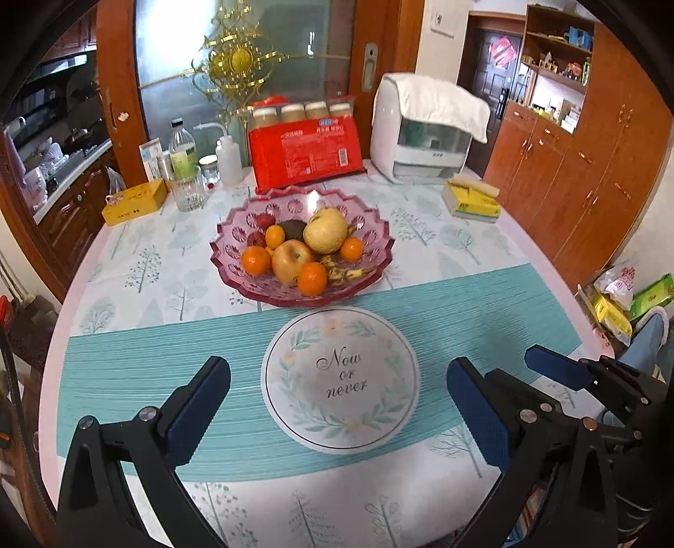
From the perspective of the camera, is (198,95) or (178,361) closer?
(178,361)

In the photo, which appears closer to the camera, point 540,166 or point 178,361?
point 178,361

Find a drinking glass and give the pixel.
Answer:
(188, 193)

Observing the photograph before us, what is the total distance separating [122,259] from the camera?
0.416 metres

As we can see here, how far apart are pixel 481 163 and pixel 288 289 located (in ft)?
8.557

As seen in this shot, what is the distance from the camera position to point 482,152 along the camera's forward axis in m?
2.040

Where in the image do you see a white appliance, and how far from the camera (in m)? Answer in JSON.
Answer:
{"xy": [421, 135], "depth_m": 0.538}

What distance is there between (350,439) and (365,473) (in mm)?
45

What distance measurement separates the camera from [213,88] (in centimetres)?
49.7

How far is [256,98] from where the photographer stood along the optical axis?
0.552 meters

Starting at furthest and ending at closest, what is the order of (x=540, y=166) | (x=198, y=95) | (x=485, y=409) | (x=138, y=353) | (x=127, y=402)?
1. (x=540, y=166)
2. (x=198, y=95)
3. (x=138, y=353)
4. (x=127, y=402)
5. (x=485, y=409)

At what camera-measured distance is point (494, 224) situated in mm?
571

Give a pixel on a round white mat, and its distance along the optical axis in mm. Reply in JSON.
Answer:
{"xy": [340, 379], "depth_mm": 310}

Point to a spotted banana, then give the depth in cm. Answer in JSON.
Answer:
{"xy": [346, 272], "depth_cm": 35.0}

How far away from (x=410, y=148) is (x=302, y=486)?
0.678 m

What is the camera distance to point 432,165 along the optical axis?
60.7 cm

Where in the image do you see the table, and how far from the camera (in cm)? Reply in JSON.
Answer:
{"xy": [126, 261], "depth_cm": 41.2}

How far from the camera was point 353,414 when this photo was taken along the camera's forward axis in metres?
0.281

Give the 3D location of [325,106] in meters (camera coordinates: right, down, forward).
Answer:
(-0.024, -0.444, 0.529)

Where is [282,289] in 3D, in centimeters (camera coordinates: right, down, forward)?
(-7.7, 0.6, 37.0)

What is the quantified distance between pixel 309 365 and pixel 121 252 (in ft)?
1.613

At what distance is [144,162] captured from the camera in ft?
1.717

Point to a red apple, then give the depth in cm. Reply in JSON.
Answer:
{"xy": [292, 260], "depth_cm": 36.0}
